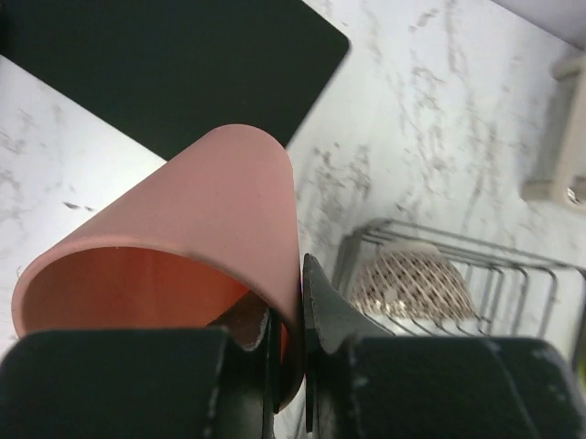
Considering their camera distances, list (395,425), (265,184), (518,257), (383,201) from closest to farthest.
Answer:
1. (395,425)
2. (265,184)
3. (383,201)
4. (518,257)

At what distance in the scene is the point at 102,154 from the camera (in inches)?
13.32

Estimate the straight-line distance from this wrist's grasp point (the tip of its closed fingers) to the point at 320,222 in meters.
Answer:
0.244

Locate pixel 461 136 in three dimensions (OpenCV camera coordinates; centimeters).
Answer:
(19.4, -10.0, 42.5)

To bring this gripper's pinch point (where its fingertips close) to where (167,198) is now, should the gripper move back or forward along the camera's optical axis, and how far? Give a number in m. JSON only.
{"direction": "back", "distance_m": 0.045}

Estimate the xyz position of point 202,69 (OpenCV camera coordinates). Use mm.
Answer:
(-95, -150, 354)

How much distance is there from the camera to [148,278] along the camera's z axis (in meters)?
0.151

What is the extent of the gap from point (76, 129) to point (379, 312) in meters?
0.321

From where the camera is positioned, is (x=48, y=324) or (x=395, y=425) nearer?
(x=395, y=425)

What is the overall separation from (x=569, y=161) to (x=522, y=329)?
8.65 inches

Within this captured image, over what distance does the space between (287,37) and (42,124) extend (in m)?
0.250

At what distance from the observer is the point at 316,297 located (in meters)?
0.099

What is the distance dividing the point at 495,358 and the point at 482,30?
1.646 feet

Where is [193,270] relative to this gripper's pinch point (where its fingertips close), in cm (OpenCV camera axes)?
(-4.7, 0.4, 1.7)

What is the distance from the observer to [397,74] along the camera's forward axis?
15.85 inches

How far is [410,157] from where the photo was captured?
16.20 inches

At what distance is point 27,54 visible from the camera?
319 millimetres

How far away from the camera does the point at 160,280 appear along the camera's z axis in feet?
0.509

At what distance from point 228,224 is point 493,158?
1.410 feet

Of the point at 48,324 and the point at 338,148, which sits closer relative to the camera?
the point at 48,324

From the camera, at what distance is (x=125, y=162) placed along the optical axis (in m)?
0.343

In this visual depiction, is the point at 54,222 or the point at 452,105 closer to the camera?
the point at 54,222

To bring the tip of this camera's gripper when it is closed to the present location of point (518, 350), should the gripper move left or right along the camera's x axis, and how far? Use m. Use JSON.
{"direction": "right", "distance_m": 0.023}

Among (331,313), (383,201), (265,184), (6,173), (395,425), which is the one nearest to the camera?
(395,425)

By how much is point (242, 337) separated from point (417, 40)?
0.430m

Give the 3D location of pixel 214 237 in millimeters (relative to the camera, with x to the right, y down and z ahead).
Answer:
(-22, 4, 94)

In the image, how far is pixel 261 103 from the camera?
368mm
